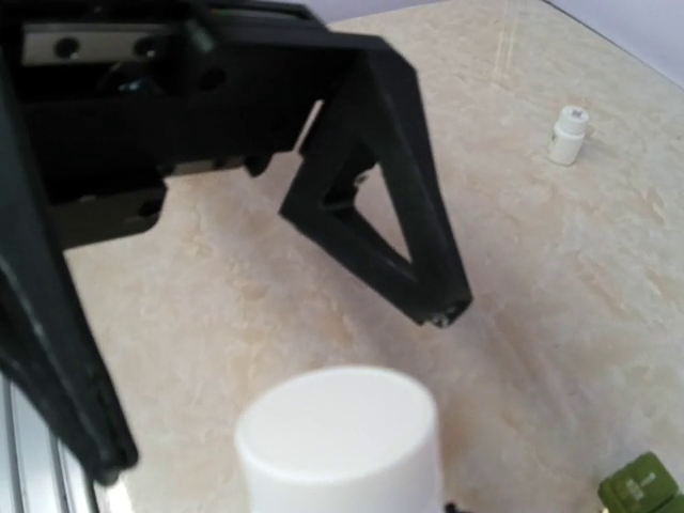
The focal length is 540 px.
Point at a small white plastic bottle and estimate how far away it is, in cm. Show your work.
Pixel: (571, 127)
Edges: (560, 164), (576, 107)
Apparent span = √((576 - 560)² + (164 - 107)²) = 59 px
Physical span ≈ 5.4 cm
Distance from the camera = focal length · physical span / apparent span = 540 · 5.4 / 59 = 49.4 cm
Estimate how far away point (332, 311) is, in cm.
38.3
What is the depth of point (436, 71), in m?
0.604
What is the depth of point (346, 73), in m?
0.156
